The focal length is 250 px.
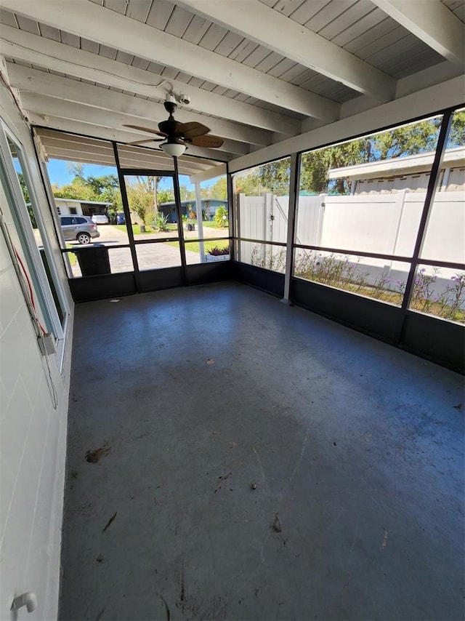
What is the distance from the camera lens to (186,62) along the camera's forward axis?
212cm

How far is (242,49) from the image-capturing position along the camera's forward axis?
2182 mm

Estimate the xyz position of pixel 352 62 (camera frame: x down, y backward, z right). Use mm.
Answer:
(-2237, -2246, 1081)

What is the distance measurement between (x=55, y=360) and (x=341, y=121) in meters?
4.08

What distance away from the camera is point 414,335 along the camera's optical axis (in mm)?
2838

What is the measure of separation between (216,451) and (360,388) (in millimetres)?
1456

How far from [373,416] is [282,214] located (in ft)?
12.0

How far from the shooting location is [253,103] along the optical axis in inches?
127

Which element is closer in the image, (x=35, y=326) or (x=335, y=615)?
(x=335, y=615)

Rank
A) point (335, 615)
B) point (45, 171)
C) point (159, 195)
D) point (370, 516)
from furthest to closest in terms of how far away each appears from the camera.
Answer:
point (159, 195)
point (45, 171)
point (370, 516)
point (335, 615)

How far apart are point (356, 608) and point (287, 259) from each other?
3955 mm

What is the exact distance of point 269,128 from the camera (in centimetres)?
350

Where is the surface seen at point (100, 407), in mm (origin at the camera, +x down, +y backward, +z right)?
(838, -2145, -1139)

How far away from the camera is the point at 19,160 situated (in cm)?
273

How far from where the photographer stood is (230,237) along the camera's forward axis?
5.86 m

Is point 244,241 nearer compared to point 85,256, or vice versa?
point 85,256

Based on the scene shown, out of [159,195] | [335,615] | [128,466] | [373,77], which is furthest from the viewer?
[159,195]

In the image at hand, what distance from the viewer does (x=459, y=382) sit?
2373 mm

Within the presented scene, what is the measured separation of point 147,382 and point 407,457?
86.2 inches

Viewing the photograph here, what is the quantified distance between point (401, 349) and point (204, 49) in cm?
362

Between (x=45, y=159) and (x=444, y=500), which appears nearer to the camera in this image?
(x=444, y=500)

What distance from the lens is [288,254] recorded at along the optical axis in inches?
169

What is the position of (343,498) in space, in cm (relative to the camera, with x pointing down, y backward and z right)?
(109, -144, 64)
